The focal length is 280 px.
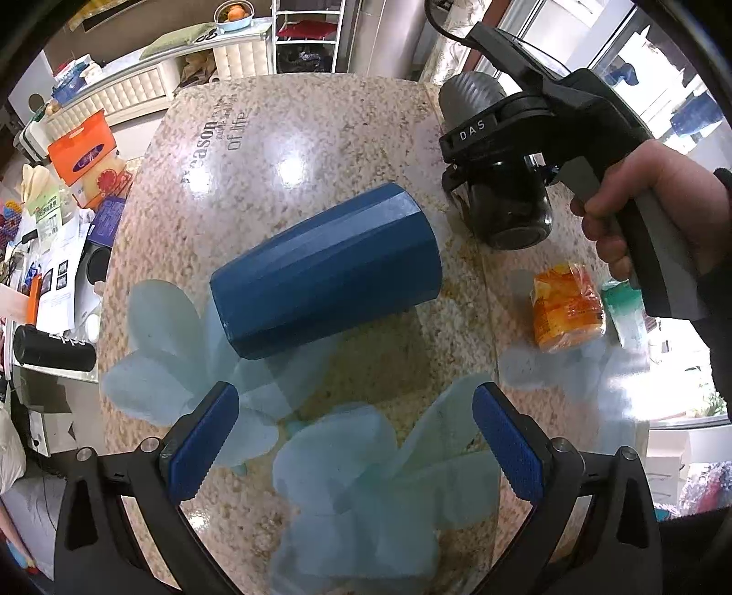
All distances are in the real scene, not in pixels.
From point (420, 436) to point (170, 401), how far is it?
180 mm

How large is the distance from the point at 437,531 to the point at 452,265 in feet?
0.71

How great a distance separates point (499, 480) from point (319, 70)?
67.51 inches

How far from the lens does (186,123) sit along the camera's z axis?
8.52 inches

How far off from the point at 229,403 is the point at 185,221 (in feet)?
0.55

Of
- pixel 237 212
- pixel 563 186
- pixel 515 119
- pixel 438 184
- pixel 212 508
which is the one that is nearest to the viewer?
pixel 515 119

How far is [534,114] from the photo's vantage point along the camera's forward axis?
0.342 feet

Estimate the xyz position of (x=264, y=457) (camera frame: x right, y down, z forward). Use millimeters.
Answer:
(-64, 103, 160)

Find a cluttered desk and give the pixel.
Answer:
(55, 256)

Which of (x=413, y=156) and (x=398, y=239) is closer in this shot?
(x=398, y=239)

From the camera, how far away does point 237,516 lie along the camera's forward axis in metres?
0.14

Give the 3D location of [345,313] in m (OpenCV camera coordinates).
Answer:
(-0.007, 0.005, 0.144)

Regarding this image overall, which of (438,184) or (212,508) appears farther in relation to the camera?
(438,184)

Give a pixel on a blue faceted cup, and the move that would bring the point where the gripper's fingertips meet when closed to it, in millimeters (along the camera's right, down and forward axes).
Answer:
(327, 270), offset (-15, -51, 2)

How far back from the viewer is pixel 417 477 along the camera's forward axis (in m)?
0.17

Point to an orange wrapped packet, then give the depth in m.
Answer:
(567, 306), 0.165 m

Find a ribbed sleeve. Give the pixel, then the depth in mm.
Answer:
(476, 98), 188 mm

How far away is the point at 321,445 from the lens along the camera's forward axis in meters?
0.17

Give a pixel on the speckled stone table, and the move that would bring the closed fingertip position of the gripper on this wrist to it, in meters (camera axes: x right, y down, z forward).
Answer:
(293,133), offset (-0.064, -0.198, 0.096)

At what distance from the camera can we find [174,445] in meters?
0.06

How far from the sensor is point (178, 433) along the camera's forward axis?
0.227ft

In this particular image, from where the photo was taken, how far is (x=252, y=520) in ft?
0.48
